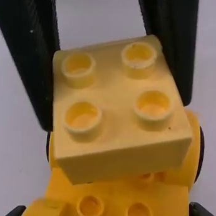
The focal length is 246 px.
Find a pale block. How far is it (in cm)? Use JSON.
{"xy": [121, 117], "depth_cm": 5.9}
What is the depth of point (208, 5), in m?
0.194
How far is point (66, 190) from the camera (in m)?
0.089
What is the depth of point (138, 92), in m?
0.061
